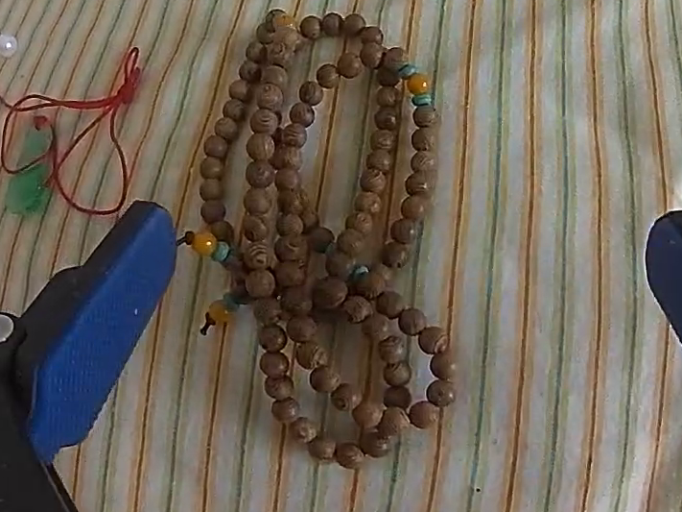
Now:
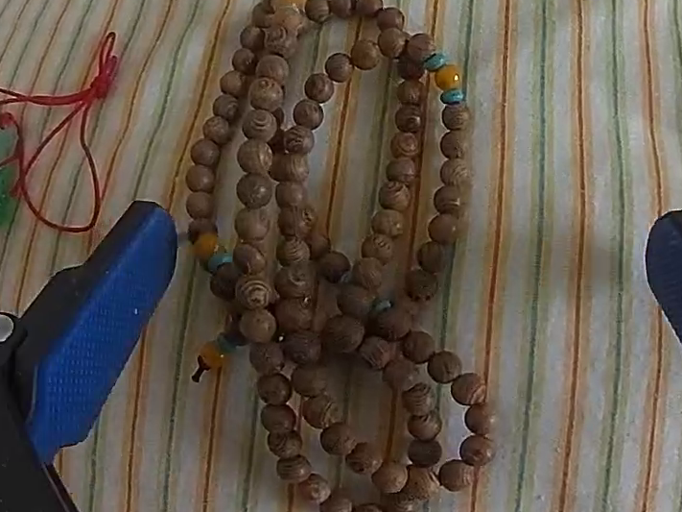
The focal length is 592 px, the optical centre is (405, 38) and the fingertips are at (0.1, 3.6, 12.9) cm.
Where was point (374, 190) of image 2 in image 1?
[356, 176]
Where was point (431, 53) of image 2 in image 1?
[403, 64]
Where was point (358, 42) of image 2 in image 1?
[344, 55]
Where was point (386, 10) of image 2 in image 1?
[367, 28]
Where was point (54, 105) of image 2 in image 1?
[84, 108]
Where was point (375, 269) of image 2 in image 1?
[356, 239]
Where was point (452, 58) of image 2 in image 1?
[422, 68]
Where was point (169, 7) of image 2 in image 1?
[184, 26]
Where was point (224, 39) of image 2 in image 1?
[232, 53]
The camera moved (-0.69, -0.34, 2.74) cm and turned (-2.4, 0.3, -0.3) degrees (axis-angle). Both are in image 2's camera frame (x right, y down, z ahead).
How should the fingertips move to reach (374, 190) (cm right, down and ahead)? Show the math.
Same point in image 1: (356, 176)
Lens distortion: small
With the camera's turn undone = (356, 176) rotated by (2.4, -0.3, 0.3) degrees = (353, 150)
Shift in y = 150 − 190 = -40 px
Pixels from centre = 150 − 38 = 112 px
Depth = (focal length × move down − pixels from centre × move ahead) ÷ shift = (592 × (-0.34) − 112 × 2.74) ÷ (-40) = (-201.28 − 306.88) ÷ (-40) = -508.16 ÷ (-40) = 12.7 cm
Right of the camera = (x − centre x) × depth ÷ focal length = (374 − 405) × 12.7 ÷ 592 = -0.7 cm
Down from the camera = (y − centre y) × depth ÷ focal length = (190 − 38) × 12.7 ÷ 592 = 3.3 cm
Offset = (right, down, depth) − fingertips = (-0.7, 3.3, 12.7) − (0.1, 3.6, 12.9) = (-0.8, -0.3, -0.2) cm
Would closing now pinch that exact spot? yes
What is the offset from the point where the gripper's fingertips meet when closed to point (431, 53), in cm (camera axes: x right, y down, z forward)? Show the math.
Same point in image 1: (403, 64)
Lens distortion: small
With the camera's turn undone = (403, 64) rotated by (2.4, -0.3, 0.3) degrees = (400, 39)
Shift in x = 400 − 431 = -31 px
Pixels from centre = 400 − 405 = -5 px
Depth = (focal length × move right − pixels from centre × move ahead) ÷ shift = (592 × (-0.69) − (-5) × 2.74) ÷ (-31) = (-408.48 − (-13.7)) ÷ (-31) = -394.78 ÷ (-31) = 12.7 cm
Right of the camera = (x − centre x) × depth ÷ focal length = (431 − 405) × 12.7 ÷ 592 = 0.6 cm
Down from the camera = (y − centre y) × depth ÷ focal length = (53 − 38) × 12.7 ÷ 592 = 0.3 cm
Offset = (right, down, depth) − fingertips = (0.6, 0.3, 12.7) − (0.1, 3.6, 12.9) = (0.5, -3.3, -0.2) cm
Would closing now pinch that exact spot? no
